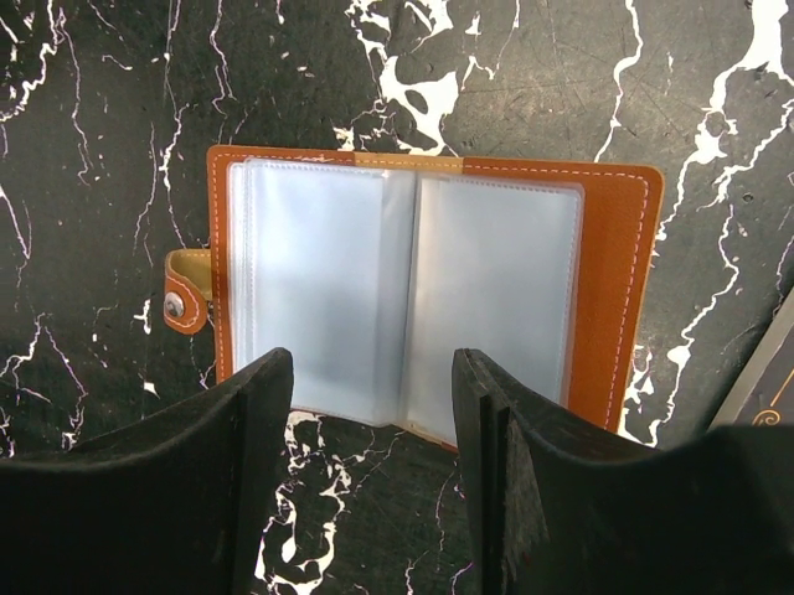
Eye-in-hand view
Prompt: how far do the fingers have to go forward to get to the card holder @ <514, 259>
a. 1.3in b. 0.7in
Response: b.

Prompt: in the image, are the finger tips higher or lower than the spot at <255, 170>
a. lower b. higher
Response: a.

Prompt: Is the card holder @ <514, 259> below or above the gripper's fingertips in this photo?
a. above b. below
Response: a.

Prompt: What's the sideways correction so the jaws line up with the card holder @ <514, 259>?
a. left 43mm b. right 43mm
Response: b.

